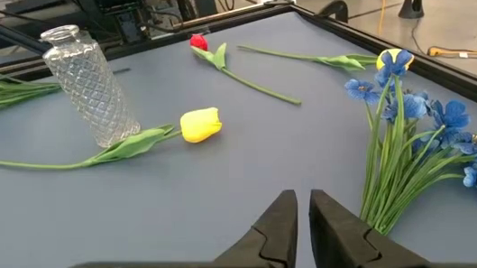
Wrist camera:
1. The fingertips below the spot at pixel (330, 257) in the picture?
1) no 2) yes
1
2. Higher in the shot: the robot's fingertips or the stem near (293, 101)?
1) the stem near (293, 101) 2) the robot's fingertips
1
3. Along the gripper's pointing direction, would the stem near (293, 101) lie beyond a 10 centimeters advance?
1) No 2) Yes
2
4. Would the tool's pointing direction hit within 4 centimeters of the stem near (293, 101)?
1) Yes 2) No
1
